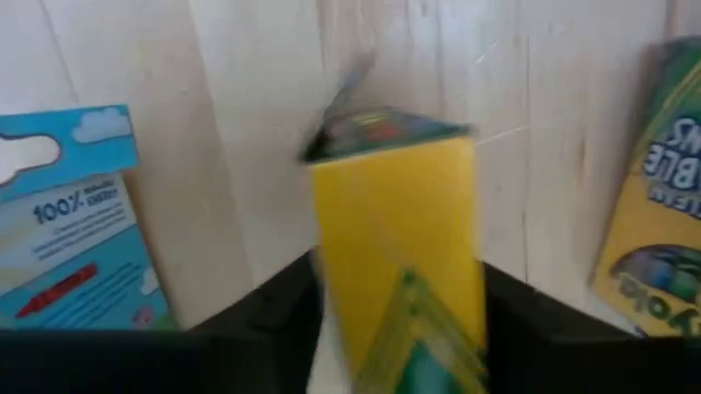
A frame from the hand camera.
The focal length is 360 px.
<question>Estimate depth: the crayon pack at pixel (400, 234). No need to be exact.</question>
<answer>3 inches, roughly.</answer>
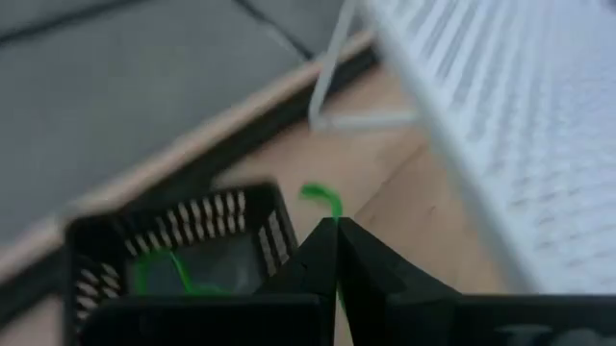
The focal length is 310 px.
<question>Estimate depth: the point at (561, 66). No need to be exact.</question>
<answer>7 inches, roughly.</answer>
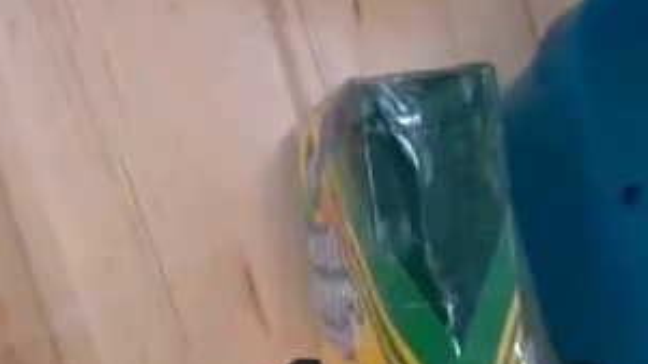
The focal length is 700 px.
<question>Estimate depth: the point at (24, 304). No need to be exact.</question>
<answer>7 inches, roughly.</answer>
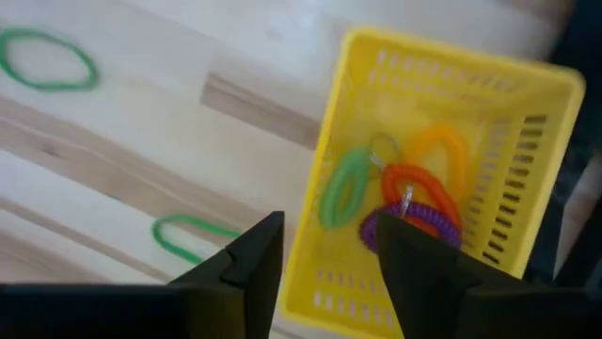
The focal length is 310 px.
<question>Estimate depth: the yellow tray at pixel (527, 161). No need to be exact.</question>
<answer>6 inches, roughly.</answer>
